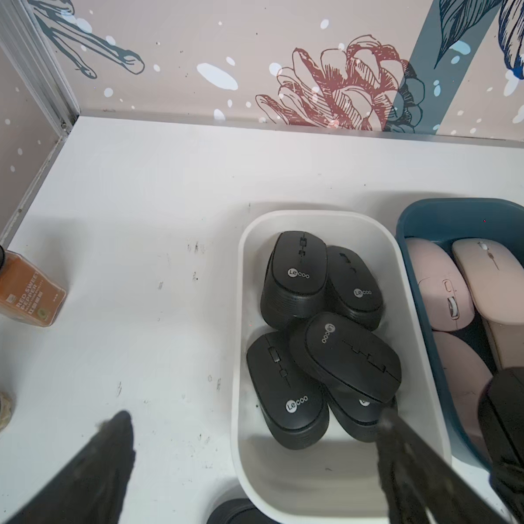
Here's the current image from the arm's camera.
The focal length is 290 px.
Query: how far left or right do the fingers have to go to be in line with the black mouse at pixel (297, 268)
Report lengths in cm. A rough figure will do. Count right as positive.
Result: +4
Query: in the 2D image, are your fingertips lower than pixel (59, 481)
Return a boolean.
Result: False
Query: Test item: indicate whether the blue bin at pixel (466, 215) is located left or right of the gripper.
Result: right
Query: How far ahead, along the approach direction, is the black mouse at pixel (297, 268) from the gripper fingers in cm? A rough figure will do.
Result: 18
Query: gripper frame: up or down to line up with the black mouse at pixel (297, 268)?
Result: down
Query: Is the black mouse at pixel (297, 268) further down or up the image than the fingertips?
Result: Up
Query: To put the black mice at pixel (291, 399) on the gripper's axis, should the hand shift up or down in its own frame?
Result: down
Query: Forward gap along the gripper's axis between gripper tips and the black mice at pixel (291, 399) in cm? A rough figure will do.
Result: 12
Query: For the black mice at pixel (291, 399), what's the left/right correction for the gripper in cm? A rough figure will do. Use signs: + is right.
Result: +3
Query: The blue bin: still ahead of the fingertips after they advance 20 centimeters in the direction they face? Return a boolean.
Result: True
